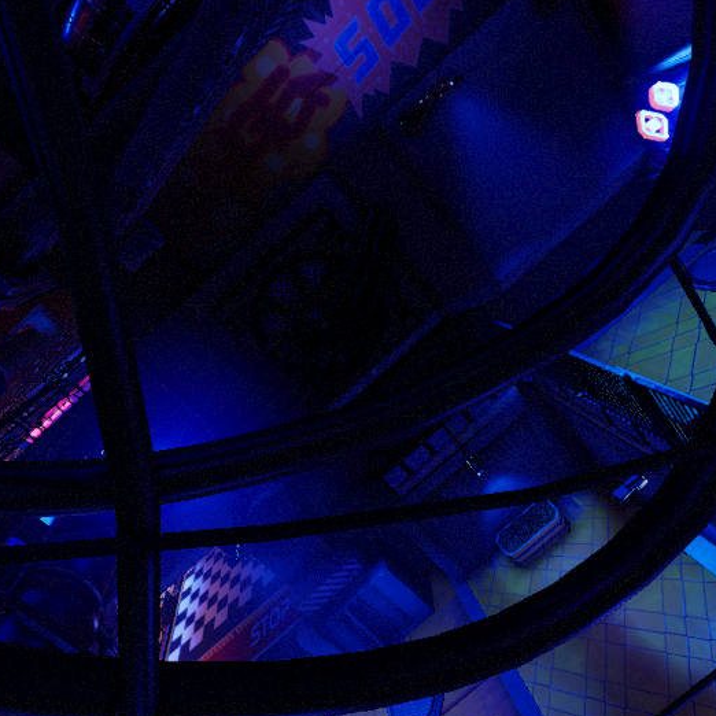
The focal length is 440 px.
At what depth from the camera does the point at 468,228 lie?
11997 mm

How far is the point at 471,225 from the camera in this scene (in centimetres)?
1199

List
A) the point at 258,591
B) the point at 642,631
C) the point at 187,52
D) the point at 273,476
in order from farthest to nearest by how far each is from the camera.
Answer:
the point at 258,591, the point at 642,631, the point at 273,476, the point at 187,52

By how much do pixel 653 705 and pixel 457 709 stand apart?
16.9 ft

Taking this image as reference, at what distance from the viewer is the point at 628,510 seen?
1404cm

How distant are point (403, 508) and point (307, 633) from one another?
16541 millimetres

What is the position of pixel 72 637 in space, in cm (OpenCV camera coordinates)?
(-430, 417, 653)

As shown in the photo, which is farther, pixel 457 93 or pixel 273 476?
pixel 457 93

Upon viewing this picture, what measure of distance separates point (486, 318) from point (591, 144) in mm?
5961

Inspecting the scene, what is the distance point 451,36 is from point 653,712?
17947 mm

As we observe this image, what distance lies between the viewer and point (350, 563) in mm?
15287

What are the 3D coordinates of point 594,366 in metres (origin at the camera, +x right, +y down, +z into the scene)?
(4.81, 0.16, 9.29)

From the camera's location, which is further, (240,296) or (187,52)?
(240,296)

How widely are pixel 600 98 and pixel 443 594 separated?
16.3m

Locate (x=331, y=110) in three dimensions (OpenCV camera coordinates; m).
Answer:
(-0.81, -7.31, 12.60)

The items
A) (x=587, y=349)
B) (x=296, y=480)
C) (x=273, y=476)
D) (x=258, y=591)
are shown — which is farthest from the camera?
(x=258, y=591)

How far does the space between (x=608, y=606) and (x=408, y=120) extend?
36.7 feet

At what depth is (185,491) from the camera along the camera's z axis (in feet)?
5.30

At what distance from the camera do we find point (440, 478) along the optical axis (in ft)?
47.4

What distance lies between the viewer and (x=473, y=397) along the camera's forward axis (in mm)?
1747

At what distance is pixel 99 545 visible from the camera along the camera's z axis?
126cm

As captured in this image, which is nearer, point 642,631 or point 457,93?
point 457,93

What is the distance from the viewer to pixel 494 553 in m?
16.0
